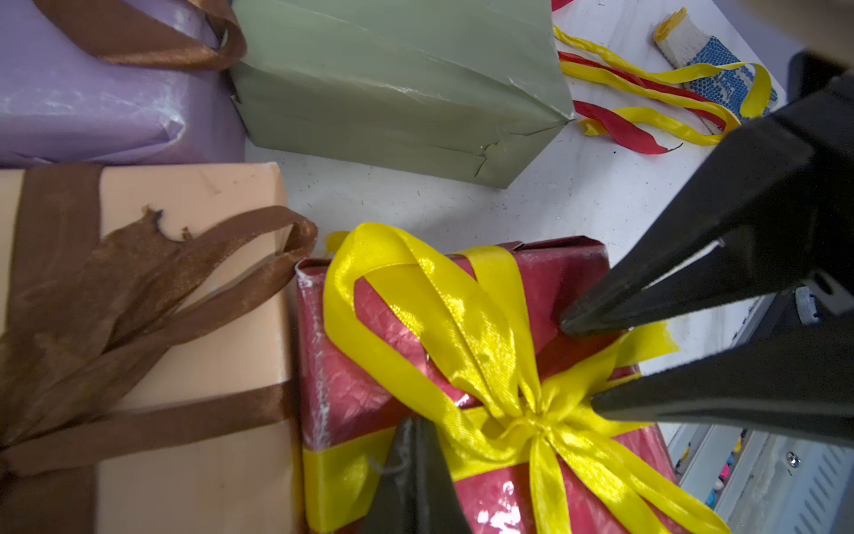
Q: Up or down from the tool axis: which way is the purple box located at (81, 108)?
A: Up.
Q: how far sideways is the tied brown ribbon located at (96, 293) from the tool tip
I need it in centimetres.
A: 9.5 centimetres to the left.
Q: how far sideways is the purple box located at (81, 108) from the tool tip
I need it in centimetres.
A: 10.6 centimetres to the left.
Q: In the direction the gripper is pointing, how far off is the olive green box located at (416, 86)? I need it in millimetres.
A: Roughly 101 millimetres.
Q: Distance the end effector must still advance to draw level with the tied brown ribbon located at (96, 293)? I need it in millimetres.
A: Roughly 12 millimetres.
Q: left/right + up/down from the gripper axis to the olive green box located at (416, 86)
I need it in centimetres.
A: 0.2 centimetres to the left, 9.4 centimetres up.
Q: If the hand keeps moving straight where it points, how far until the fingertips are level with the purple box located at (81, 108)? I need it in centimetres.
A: Roughly 4.1 centimetres.
